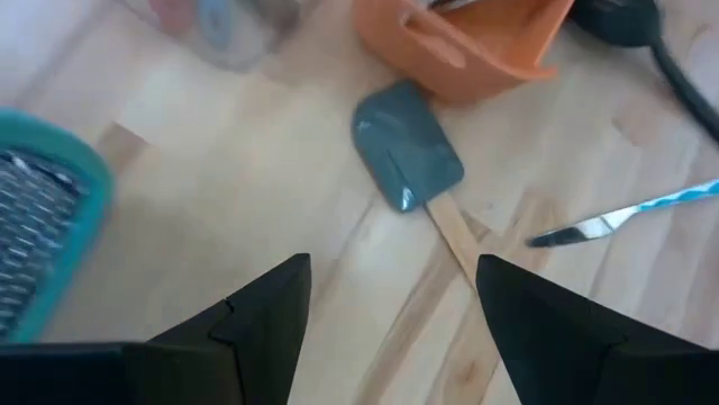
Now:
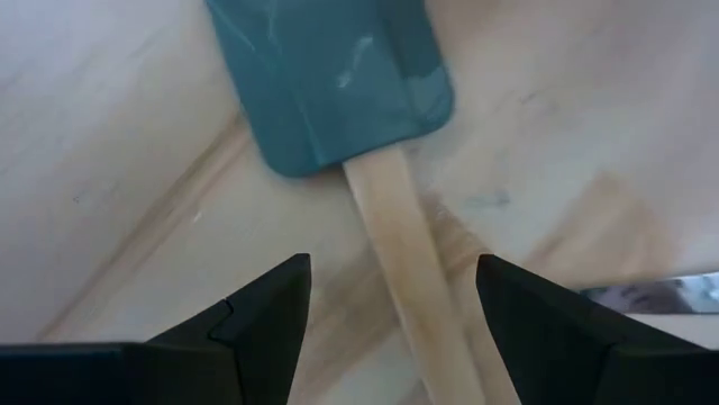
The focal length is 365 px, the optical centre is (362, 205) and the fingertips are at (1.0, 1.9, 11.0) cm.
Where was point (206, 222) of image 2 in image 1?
[374, 240]
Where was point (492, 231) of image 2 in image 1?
[489, 220]
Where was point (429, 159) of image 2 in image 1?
[458, 194]
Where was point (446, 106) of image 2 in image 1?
[461, 171]
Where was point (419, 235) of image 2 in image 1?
[462, 225]
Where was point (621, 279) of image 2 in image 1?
[546, 231]
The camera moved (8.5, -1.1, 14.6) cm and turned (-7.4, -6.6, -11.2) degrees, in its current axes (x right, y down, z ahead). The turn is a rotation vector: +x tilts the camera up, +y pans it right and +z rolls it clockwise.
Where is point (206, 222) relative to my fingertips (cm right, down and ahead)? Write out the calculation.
In image 1: (374, 240)
Lens distortion: small
With the camera's turn undone = (374, 240) rotated by (7.4, 6.6, 11.2) degrees = (414, 199)
Parallax in x = 414 - 206 = 208 px
Pixels from centre = 414 - 362 = 52 px
Depth = (focal length × move right - pixels from centre × move ahead) / parallax = (365 × 8.5 - 52 × 14.6) / 208 = (3102.5 - 759.2) / 208 = 2343.3 / 208 = 11.3 cm
Right of the camera = (x - centre x) × depth / focal length = (206 - 362) × 11.3 / 365 = -4.8 cm
Down from the camera = (y - centre y) × depth / focal length = (222 - 205) × 11.3 / 365 = 0.5 cm
From the fingertips = (right, down, depth) - fingertips = (-4.8, 0.5, 11.3) - (1.0, 1.9, 11.0) = (-5.8, -1.4, 0.3) cm
If I closed now, would that point be between the fingertips? no
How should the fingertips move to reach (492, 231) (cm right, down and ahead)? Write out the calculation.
In image 1: (489, 220)
Lens distortion: small
With the camera's turn undone = (489, 220) rotated by (7.4, 6.6, 11.2) degrees = (537, 202)
Parallax in x = 537 - 492 = 45 px
Pixels from centre = 537 - 362 = 175 px
Depth = (focal length × move right - pixels from centre × move ahead) / parallax = (365 × 8.5 - 175 × 14.6) / 45 = (3102.5 - 2555) / 45 = 547.5 / 45 = 12.2 cm
Right of the camera = (x - centre x) × depth / focal length = (492 - 362) × 12.2 / 365 = 4.3 cm
Down from the camera = (y - centre y) × depth / focal length = (231 - 205) × 12.2 / 365 = 0.9 cm
From the fingertips = (right, down, depth) - fingertips = (4.3, 0.9, 12.2) - (1.0, 1.9, 11.0) = (3.3, -1.0, 1.2) cm
If I closed now, would that point be between the fingertips? maybe
